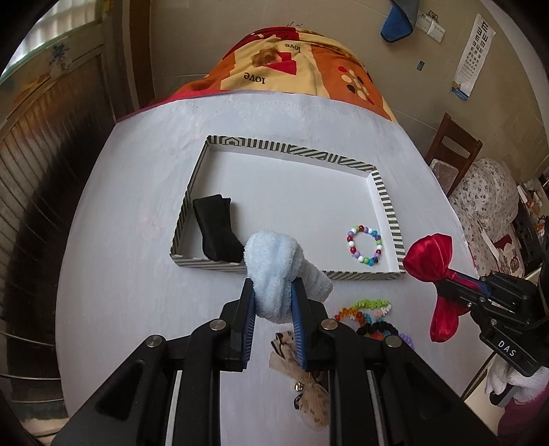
Checking: how far is the point at (243, 215) from my camera right now?
Answer: That's 304 mm.
From where this photo was taken, how far away is the point at (372, 76)?
Answer: Depth: 600 mm.
Depth comparison between the point at (405, 334) and the point at (367, 210): which is farther?
Answer: Farther: the point at (367, 210)
Hey, which is nearer the camera, the point at (355, 365) or the point at (190, 150)?
Answer: the point at (355, 365)
Guess how far the point at (259, 401) is from the lens.
Answer: Close to 184 mm.
